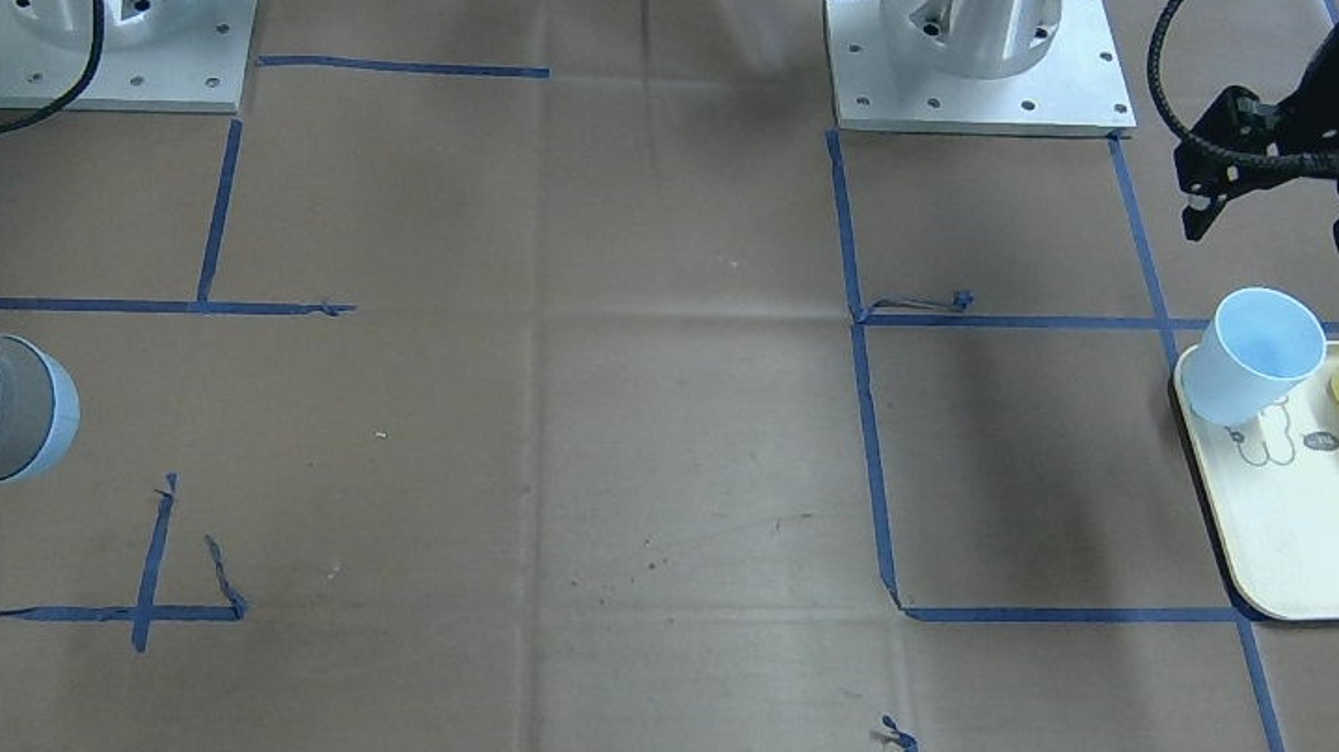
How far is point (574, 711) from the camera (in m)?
0.824
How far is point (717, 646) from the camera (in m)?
0.844
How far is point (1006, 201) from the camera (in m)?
1.049
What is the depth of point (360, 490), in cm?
89.4
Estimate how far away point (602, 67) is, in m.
1.099
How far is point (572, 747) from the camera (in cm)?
80.8
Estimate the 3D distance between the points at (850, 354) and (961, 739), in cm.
29.6
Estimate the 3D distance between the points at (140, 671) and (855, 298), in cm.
57.0
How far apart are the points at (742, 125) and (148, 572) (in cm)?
58.0
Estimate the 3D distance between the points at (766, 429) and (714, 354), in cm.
7.0
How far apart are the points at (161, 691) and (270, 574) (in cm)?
9.9
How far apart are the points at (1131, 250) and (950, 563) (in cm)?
32.8
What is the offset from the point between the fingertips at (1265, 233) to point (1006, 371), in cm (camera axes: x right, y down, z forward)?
-9.8, 7.4, 19.5
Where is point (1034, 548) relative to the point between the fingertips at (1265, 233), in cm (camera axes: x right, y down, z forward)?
-9.9, 19.9, 12.6
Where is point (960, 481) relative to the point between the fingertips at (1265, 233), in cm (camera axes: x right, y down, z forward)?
-14.5, 15.4, 14.6
